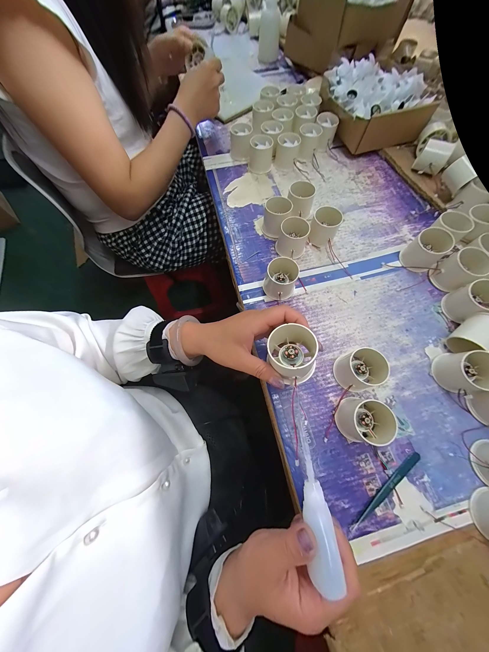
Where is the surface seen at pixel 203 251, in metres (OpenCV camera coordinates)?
(-0.125, -0.226, 0.628)

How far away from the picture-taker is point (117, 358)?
28.9 cm

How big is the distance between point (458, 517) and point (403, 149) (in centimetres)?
69.9

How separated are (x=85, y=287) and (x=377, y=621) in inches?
65.65

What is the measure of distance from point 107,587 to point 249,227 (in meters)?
0.496

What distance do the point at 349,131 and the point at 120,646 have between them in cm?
80.8

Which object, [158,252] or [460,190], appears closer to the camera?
[460,190]

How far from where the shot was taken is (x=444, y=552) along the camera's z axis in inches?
9.45

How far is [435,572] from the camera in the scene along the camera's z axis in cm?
23.4

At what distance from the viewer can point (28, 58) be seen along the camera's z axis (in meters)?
0.260

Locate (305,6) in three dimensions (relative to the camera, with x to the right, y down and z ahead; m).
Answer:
(0.153, -0.798, 0.517)

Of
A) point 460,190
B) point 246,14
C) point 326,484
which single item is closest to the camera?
point 326,484

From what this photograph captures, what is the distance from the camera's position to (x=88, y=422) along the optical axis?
192 millimetres

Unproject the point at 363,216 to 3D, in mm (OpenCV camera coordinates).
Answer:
(247, -227, 427)

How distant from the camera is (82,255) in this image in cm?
99.2

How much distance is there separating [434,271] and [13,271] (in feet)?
6.571

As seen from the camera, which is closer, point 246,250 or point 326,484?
point 326,484

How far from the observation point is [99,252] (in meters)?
0.685

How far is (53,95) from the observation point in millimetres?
311

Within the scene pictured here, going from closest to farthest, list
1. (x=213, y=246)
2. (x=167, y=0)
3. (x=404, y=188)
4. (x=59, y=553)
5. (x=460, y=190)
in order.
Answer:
(x=59, y=553)
(x=460, y=190)
(x=404, y=188)
(x=213, y=246)
(x=167, y=0)

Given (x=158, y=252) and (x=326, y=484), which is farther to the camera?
(x=158, y=252)

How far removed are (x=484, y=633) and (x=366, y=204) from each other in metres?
0.624

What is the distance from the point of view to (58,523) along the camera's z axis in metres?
0.148
